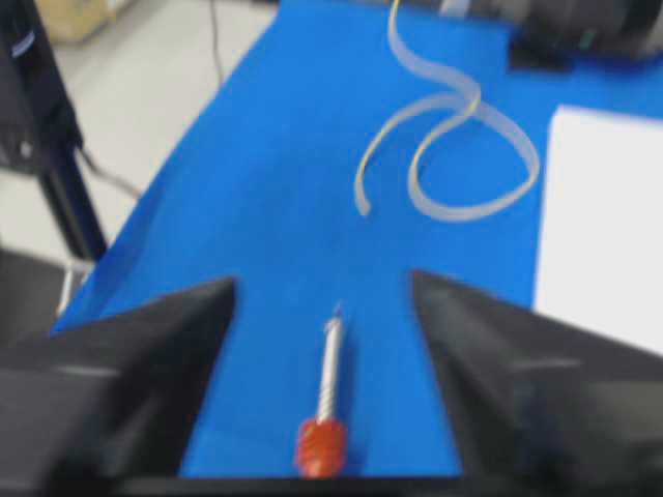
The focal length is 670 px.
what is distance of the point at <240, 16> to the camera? 755mm.
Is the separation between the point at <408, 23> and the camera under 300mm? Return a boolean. False
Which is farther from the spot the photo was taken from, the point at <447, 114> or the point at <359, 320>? The point at <447, 114>.
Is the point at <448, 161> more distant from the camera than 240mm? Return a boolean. True
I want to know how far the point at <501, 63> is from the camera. 574mm.
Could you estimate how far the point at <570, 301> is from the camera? 407mm.
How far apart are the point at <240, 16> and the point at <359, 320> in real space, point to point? 473mm.
